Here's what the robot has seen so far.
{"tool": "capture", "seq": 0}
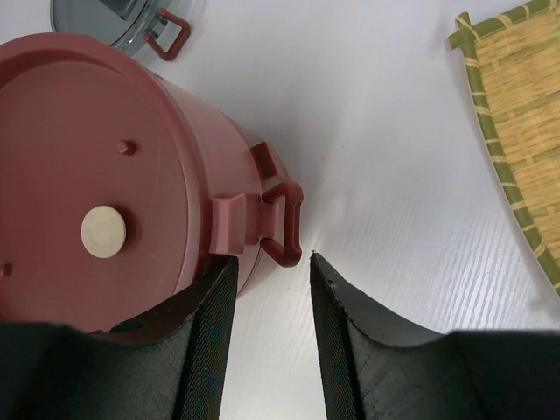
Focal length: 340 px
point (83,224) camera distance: 14 cm
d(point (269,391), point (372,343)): 26 cm
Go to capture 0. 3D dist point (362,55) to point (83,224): 23 cm
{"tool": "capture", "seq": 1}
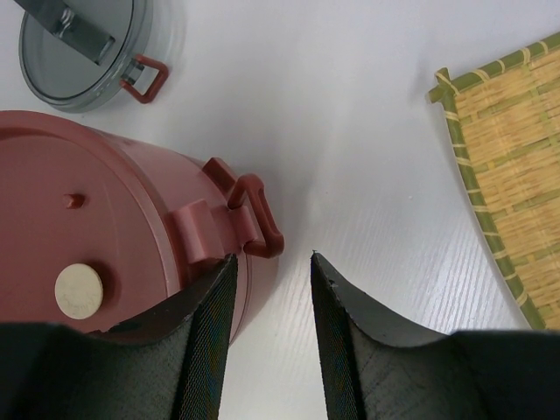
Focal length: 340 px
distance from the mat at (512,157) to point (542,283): 9 cm
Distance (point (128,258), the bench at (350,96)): 21 cm
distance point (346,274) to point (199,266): 16 cm
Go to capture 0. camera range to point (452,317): 25 cm
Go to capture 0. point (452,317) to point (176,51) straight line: 32 cm
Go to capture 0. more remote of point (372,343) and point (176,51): point (176,51)
